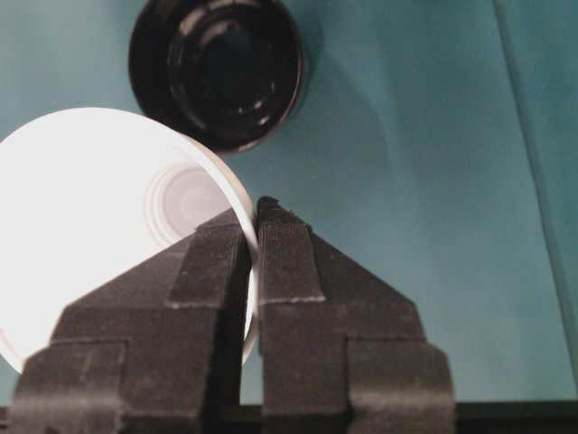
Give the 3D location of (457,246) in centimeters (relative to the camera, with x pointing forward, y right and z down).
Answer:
(31.1, 9.1, 1.1)

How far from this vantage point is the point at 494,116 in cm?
29.3

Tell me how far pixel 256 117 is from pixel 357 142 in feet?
0.17

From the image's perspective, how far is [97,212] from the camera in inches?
7.15

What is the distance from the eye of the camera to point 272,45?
0.29 m

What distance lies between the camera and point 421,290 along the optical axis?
1.043 ft

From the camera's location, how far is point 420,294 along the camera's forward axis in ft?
1.05

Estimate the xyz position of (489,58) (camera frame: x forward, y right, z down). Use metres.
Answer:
(0.288, 0.100, -0.082)

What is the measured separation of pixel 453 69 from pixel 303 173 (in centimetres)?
9.1

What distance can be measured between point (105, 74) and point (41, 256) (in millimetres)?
162

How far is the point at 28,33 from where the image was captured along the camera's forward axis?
0.31 metres

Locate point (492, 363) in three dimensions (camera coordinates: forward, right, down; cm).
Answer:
(32.3, 11.4, 7.6)

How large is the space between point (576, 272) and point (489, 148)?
0.267ft

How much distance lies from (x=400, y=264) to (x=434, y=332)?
1.71 inches

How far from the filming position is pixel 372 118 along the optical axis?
0.30m

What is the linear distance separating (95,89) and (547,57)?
0.23 m

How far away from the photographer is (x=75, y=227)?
179 mm

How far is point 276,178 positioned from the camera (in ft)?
1.03
